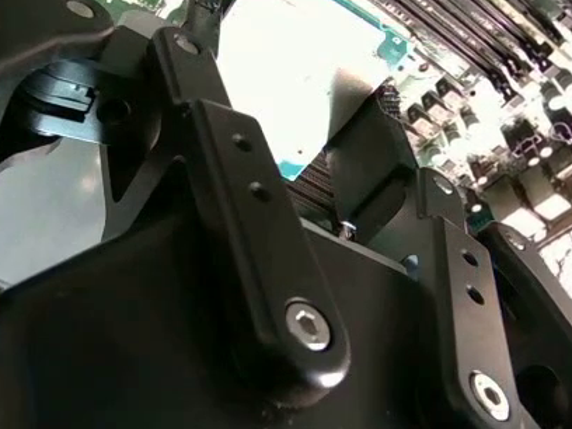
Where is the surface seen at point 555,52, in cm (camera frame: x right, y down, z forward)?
(12.5, -7.5, 26.1)

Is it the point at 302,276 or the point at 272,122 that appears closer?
the point at 302,276

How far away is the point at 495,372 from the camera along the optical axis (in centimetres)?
8.6

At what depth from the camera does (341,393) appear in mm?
76

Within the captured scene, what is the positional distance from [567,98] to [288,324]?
0.268 m

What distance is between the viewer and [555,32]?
0.258 metres

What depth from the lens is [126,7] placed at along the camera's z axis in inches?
9.92

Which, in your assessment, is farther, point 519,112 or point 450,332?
point 519,112

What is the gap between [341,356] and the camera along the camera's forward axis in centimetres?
7.1

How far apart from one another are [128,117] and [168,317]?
0.187 ft

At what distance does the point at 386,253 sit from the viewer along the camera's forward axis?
0.125 m

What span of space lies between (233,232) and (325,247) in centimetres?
2.6

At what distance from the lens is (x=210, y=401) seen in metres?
0.065

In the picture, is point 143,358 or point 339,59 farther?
point 339,59

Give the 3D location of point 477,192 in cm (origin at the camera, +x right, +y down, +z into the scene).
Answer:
(11.3, -1.3, 33.6)

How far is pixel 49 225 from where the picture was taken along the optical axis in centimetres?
25.4

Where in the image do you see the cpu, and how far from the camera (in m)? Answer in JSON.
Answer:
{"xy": [299, 60], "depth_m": 0.140}

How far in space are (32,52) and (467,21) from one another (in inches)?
8.73
